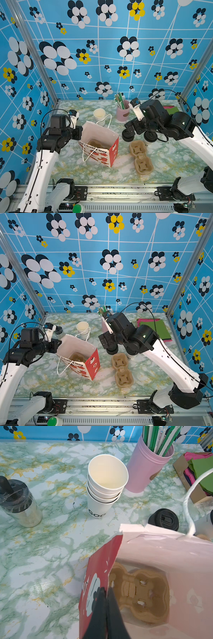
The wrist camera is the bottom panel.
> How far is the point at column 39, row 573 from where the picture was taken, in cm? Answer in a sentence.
The point at column 39, row 573 is at a depth of 30.5cm.
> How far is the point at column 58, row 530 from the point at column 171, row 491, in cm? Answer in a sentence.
The distance separating the point at column 58, row 530 and the point at column 171, row 491 is roughly 46.8cm.
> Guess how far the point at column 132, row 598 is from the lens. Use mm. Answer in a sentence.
The estimated depth of the point at column 132, row 598 from the camera is 296mm.
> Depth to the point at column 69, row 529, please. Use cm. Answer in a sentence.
Looking through the camera, the point at column 69, row 529 is about 35.3cm away.
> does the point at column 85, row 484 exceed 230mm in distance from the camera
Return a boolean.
True
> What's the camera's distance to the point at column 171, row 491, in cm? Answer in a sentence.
Looking through the camera, the point at column 171, row 491 is about 50.0cm away.
